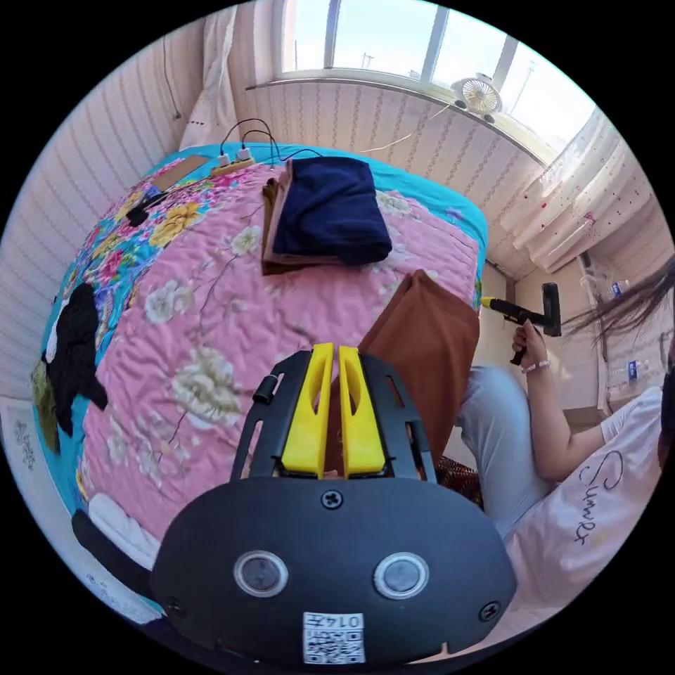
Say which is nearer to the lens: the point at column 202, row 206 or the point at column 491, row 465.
It looks like the point at column 491, row 465 is nearer.

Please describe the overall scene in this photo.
A gripper with yellow fingers is held over a bed covered with a pink floral spread, with clothes and folded fabric on it. A person in a white shirt sits at the right holding another tool with a yellow tip. Daylight comes in through windows at the back of the room.

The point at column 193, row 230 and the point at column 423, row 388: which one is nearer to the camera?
The point at column 423, row 388 is in front.

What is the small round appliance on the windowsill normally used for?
It is a fan, normally used to blow air and keep people cool.

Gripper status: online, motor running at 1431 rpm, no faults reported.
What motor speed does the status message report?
The reported motor speed is 1431 rpm.

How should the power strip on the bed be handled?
Keep it dry and avoid pulling its cords.

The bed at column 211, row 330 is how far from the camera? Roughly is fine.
About 378 mm.

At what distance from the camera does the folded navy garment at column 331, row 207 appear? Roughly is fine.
Maybe 434 mm.

